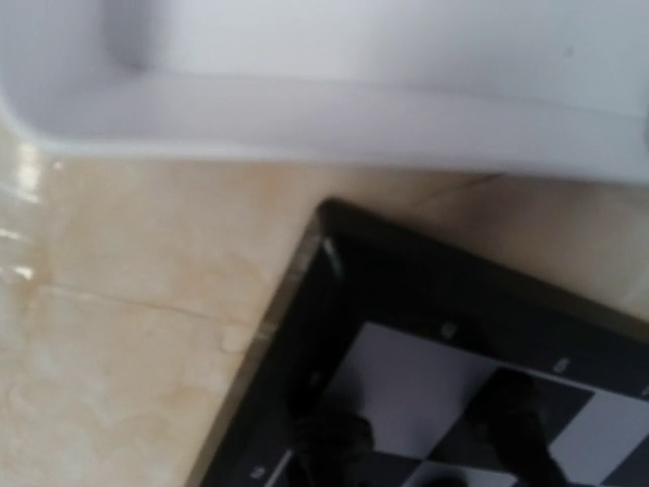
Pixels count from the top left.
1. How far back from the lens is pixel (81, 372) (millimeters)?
about 115 millimeters
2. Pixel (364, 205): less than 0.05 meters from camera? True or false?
false
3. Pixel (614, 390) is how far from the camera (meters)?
about 0.114 meters
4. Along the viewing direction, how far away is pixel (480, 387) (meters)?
about 0.107 meters
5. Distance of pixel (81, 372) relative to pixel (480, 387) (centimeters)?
about 9.2 centimeters
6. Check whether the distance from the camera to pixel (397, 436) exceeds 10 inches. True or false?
false
